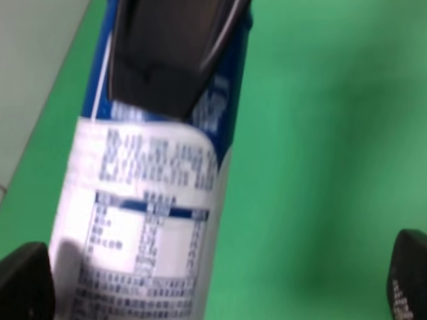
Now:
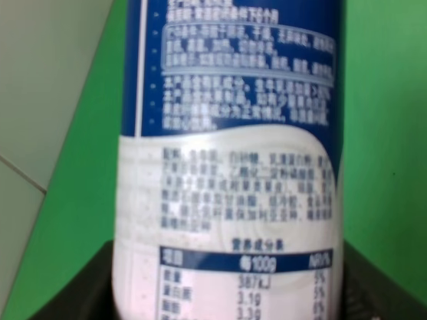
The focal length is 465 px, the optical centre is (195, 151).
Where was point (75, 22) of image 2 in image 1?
[44, 33]
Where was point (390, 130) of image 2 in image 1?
[318, 148]
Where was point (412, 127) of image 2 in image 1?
[337, 147]
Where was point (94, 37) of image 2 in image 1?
[61, 48]
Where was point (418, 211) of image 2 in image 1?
[335, 219]
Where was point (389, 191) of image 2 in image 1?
[313, 201]
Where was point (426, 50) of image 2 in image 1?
[354, 82]
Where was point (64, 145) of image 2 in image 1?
[26, 147]
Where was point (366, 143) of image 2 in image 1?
[298, 159]
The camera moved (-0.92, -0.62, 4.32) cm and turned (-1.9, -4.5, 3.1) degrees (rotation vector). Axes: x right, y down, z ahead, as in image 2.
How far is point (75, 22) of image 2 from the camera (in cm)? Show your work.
Same point in image 1: (44, 33)
Lens distortion: small
With the camera's turn undone = (44, 33) rotated by (1.9, 4.5, -3.1) degrees = (76, 27)
Disparity in y = 27 - 22 = 5 px, too small to triangulate
Estimated depth ≈ 53.6 cm
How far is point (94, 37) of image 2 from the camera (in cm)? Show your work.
Same point in image 1: (61, 48)
Lens distortion: small
With the camera's turn undone = (61, 48) rotated by (1.9, 4.5, -3.1) degrees = (93, 40)
Disparity in y = 40 - 37 = 3 px, too small to triangulate
Estimated depth ≈ 56.1 cm
